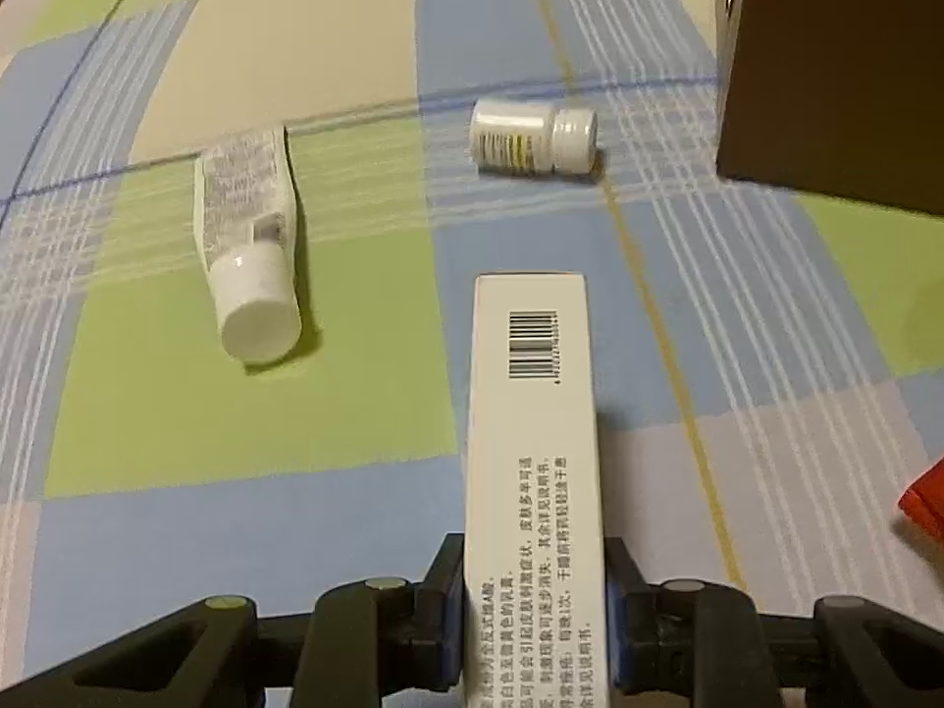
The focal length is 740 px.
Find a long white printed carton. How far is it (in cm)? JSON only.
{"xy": [530, 477], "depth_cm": 14.0}
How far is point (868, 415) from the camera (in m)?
0.225
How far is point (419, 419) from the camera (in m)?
0.227
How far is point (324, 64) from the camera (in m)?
0.338
